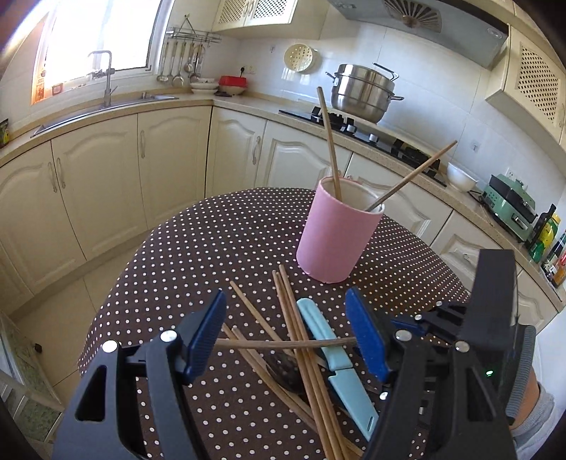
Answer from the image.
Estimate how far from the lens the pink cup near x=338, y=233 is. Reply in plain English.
The pink cup near x=338, y=233 is at a depth of 22.7 cm.
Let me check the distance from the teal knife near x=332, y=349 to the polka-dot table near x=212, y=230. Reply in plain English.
Between the teal knife near x=332, y=349 and the polka-dot table near x=212, y=230, the distance is 22.0 cm.
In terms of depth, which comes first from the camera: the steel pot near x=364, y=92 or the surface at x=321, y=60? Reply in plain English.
Of the steel pot near x=364, y=92 and the surface at x=321, y=60, the one in front from the camera's view is the steel pot near x=364, y=92.
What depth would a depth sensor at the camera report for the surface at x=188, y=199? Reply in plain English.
The distance between the lens and the surface at x=188, y=199 is 125.1 cm.
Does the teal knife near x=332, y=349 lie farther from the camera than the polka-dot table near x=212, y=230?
No.
